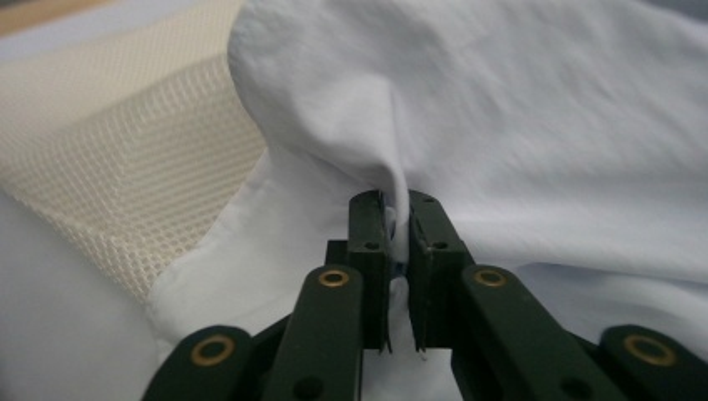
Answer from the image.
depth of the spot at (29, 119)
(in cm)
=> 22 cm.
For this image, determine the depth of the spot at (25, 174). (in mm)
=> 195 mm.
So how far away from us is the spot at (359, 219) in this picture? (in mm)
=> 92 mm.
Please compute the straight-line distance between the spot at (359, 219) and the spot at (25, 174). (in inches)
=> 8 in.
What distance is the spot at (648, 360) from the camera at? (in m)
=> 0.06 m.
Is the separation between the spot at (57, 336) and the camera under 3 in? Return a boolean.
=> False
